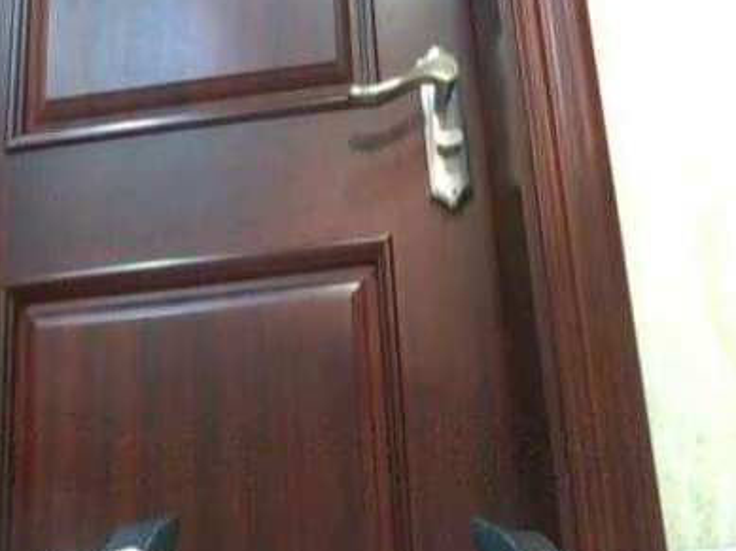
Query: Taking 40 cm as the threshold, is point column 695, row 292 beyond it from the camera?
(A) Yes (B) No
Result: (A)
Query: I'd like to know which is nearer the camera: point column 608, row 550 or point column 479, row 241.
(A) point column 608, row 550 (B) point column 479, row 241
Result: (A)
Query: depth from camera for point column 420, row 504
(A) 132 cm (B) 63 cm
Result: (B)
Query: Estimate the distance between the camera and point column 161, row 95.
(A) 34 cm (B) 73 cm
Result: (B)
Query: How far off is point column 375, row 78 from whoever took this picture?
(A) 74 cm (B) 116 cm (C) 181 cm
Result: (A)
